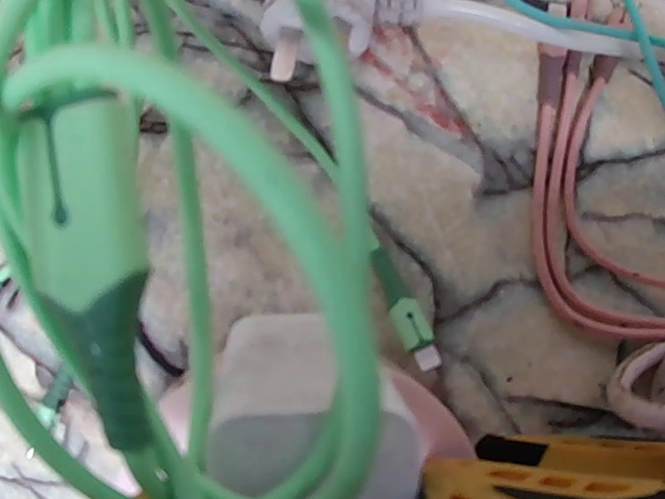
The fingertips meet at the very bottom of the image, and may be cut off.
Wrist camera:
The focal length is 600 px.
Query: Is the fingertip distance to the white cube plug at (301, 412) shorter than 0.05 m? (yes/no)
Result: Yes
